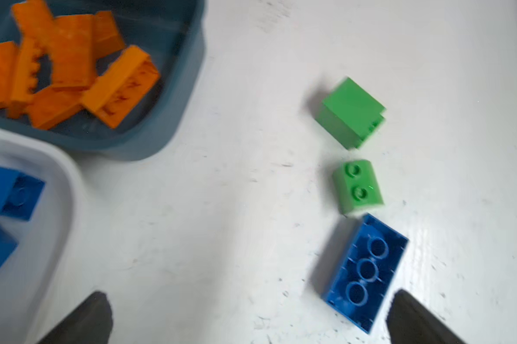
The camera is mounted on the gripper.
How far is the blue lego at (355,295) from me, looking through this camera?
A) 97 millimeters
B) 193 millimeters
B

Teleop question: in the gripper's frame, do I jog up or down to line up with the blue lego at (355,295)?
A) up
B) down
B

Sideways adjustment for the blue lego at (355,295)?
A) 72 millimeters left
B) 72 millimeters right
B

